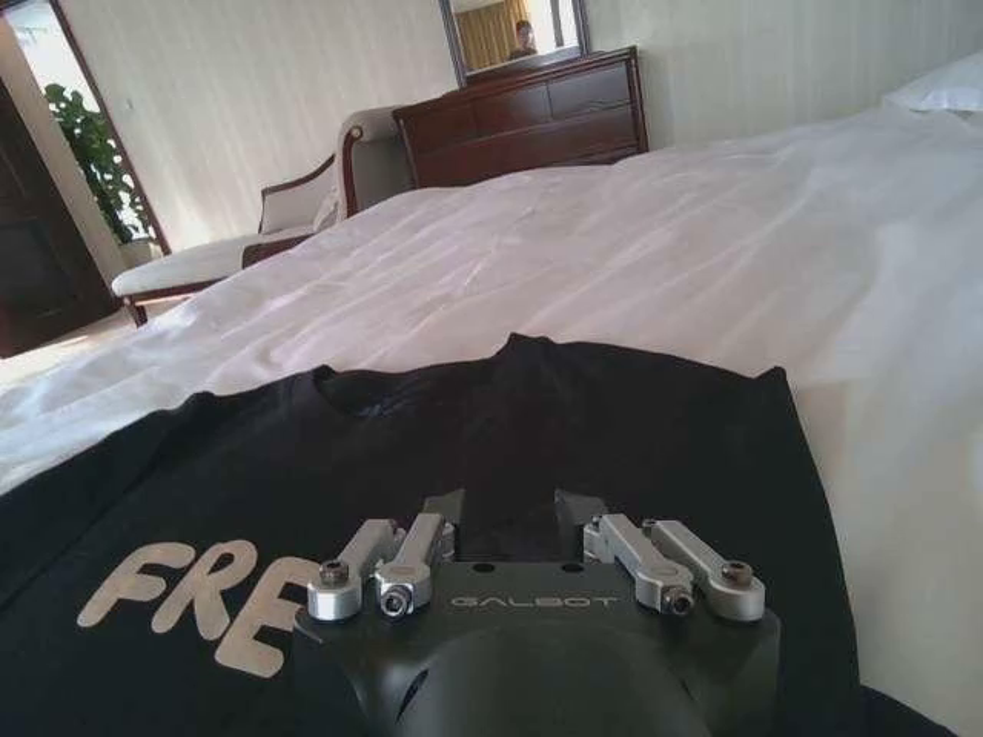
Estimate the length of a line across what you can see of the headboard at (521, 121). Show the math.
Physical size ≈ 110.8 cm
Edge pixels: (405, 142), (641, 101)
Apparent size = √((641 − 405)² + (142 − 101)²) = 240 px
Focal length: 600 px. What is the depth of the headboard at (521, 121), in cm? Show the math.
Distance from the camera = focal length × physical size ÷ apparent size = 600 × 110.8 ÷ 240 = 277.0 cm
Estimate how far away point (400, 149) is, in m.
3.07
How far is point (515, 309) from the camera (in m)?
0.54
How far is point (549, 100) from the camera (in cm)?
268.1
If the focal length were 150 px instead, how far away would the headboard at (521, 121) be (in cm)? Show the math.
Distance from the camera = focal length × physical size ÷ apparent size = 150 × 110.8 ÷ 240 = 69.2 cm
